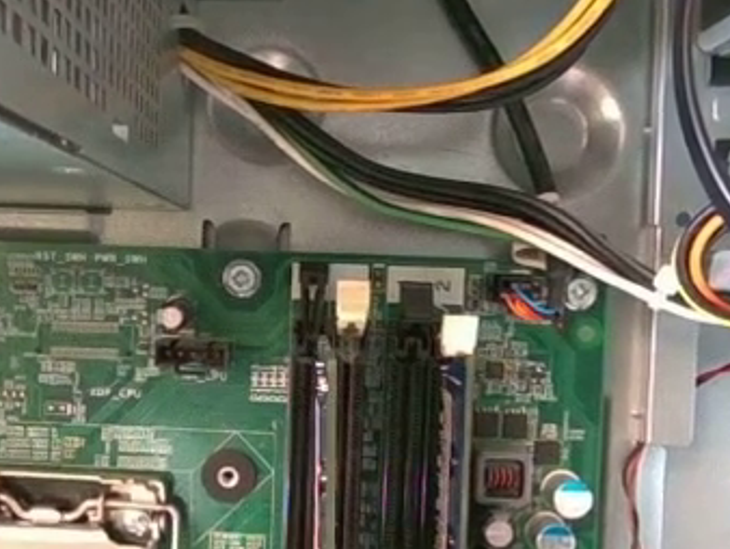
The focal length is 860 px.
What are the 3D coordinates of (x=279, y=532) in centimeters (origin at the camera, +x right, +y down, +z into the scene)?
(-1.9, 5.6, 18.3)

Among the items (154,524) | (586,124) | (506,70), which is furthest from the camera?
(586,124)

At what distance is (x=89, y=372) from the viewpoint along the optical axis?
18.3 centimetres

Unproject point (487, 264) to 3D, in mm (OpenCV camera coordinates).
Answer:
(26, -2, 187)

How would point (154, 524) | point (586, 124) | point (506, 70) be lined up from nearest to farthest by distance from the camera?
point (506, 70)
point (154, 524)
point (586, 124)

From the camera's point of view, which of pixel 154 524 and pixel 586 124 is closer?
pixel 154 524

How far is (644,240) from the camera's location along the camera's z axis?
0.20 meters

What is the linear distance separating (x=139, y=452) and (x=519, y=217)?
0.10 metres

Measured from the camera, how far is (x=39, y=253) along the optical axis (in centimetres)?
18.3

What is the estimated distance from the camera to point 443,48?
197 millimetres

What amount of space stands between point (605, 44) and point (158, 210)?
0.11 meters

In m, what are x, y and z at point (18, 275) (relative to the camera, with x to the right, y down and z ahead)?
(-0.077, 0.000, 0.182)

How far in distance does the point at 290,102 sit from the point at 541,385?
0.08 metres

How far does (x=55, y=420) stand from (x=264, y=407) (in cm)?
4.6

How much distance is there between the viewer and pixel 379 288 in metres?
0.18

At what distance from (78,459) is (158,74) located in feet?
0.28

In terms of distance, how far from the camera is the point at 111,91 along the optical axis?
4.69 inches

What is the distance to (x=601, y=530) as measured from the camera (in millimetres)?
194

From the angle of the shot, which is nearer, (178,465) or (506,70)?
(506,70)

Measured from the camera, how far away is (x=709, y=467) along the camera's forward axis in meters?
0.21

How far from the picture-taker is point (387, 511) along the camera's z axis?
0.18 metres

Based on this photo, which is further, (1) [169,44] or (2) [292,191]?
(2) [292,191]

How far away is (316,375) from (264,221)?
0.132 ft
